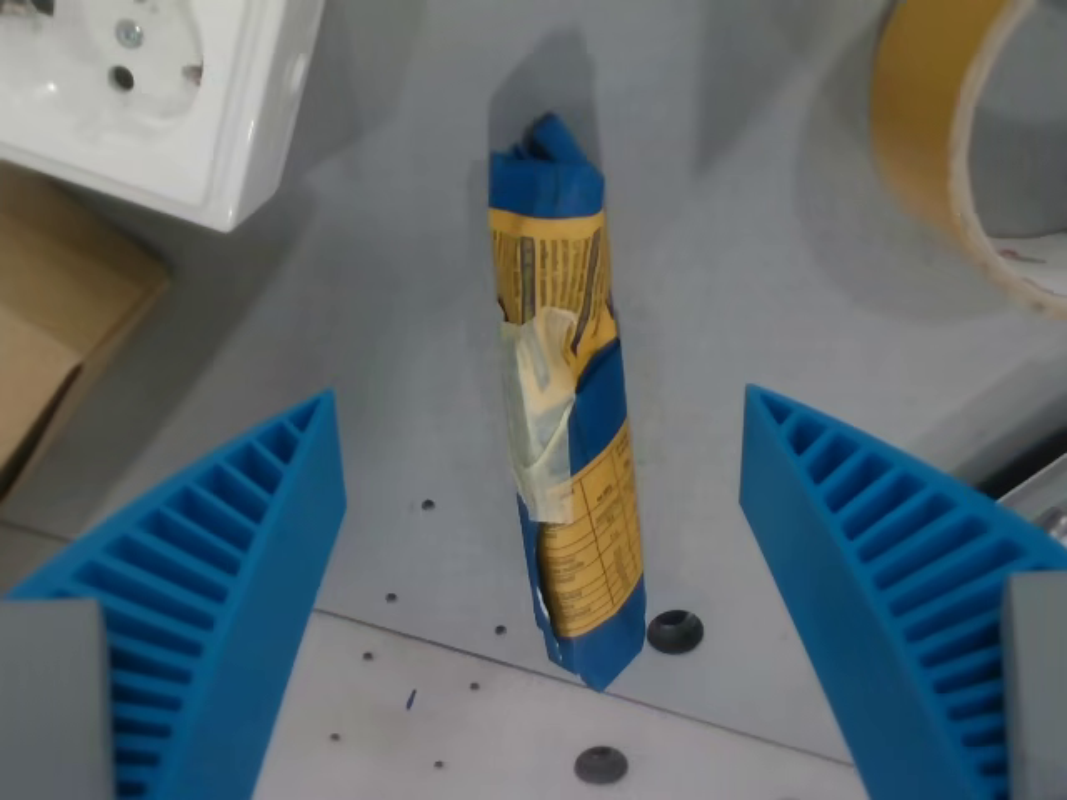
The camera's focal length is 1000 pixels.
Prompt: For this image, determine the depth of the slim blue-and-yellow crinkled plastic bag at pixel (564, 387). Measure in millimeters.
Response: 245 mm

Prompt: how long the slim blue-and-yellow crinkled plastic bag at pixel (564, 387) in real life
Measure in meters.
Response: 0.153 m

